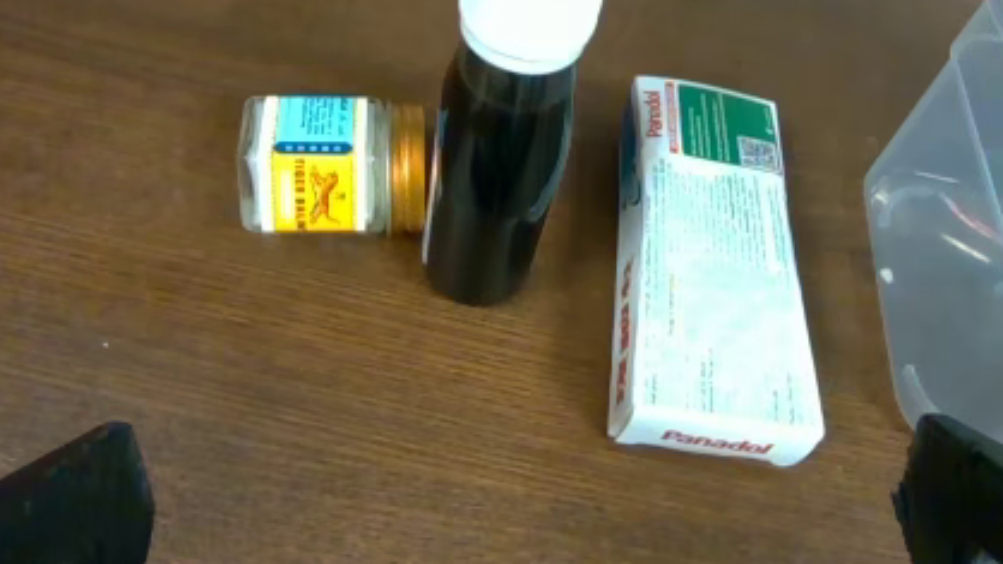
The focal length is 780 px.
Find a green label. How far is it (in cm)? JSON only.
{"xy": [730, 135], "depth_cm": 25.6}
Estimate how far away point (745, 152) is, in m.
0.253
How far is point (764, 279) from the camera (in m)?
0.225
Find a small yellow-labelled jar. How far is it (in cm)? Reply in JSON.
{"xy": [329, 147], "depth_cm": 21.1}
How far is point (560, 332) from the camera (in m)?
0.235
